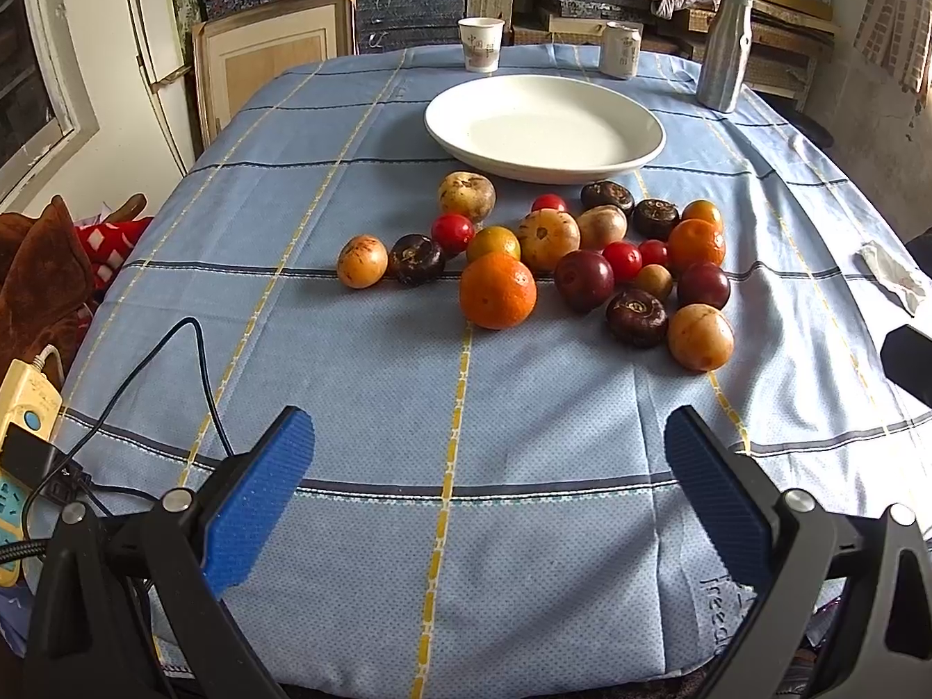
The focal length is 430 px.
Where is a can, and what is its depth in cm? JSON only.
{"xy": [619, 55], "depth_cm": 58.9}
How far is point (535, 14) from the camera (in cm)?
135.0
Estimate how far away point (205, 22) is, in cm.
109.0
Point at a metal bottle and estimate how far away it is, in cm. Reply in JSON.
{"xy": [731, 30], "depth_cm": 46.8}
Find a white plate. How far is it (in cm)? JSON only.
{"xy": [554, 130], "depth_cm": 45.9}
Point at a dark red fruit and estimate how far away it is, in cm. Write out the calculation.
Location: (584, 277)
Edge pixels: (571, 252), (598, 306)
Size in the image = sqrt((598 - 571)^2 + (306 - 252)^2) = 60 px
Actual size: about 3.9 cm
Distance from the camera = focal length * actual size / size in the image = 430 * 3.9 / 60 = 27.9 cm
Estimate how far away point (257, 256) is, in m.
0.324
